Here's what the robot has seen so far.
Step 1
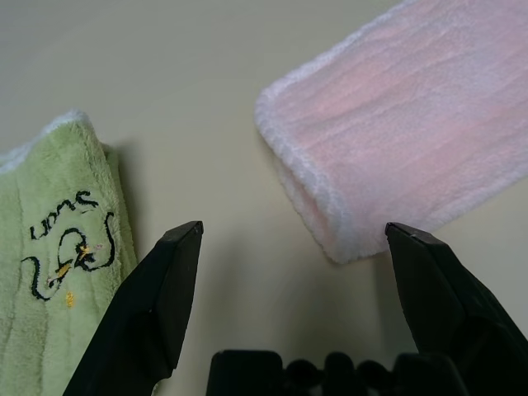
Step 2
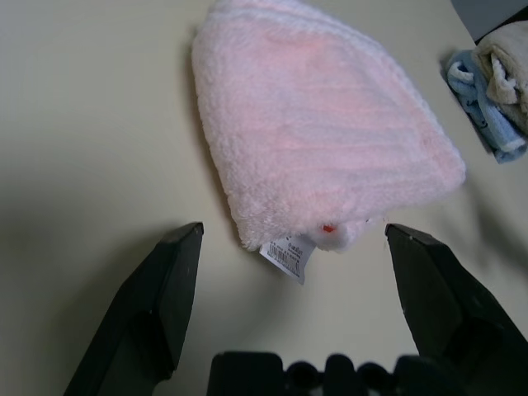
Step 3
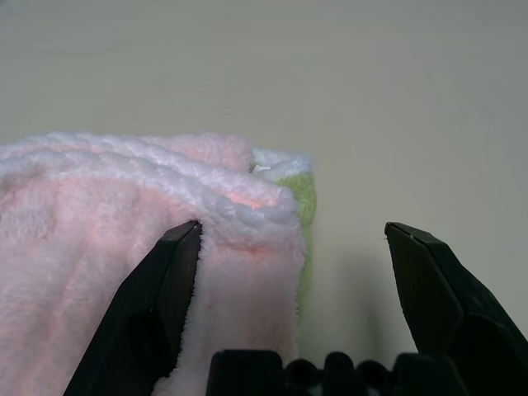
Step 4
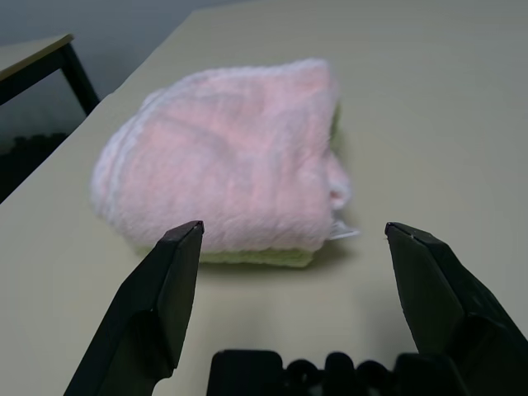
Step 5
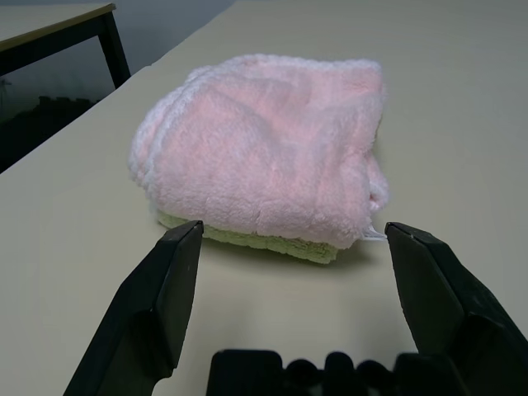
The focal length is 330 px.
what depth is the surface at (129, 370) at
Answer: Approx. 70 mm.
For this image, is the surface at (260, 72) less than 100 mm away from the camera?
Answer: No.
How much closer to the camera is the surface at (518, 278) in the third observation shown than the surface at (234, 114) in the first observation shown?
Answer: 55 mm.
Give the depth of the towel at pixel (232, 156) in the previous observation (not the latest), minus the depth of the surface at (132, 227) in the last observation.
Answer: -59 mm.
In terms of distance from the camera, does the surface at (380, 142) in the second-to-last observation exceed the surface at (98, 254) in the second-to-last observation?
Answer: Yes.
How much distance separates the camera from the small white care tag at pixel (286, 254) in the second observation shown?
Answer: Approx. 156 mm.
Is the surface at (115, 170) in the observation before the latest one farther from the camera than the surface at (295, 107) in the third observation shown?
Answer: No.
